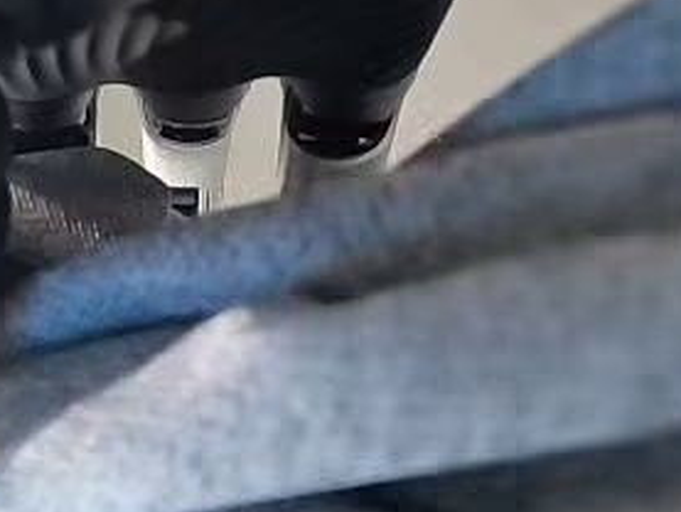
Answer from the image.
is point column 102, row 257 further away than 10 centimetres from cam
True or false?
False

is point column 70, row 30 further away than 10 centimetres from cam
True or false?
False

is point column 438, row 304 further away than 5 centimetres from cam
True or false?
True

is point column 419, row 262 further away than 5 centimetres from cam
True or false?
True

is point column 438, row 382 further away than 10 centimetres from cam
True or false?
False

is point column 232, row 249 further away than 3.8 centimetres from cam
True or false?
True

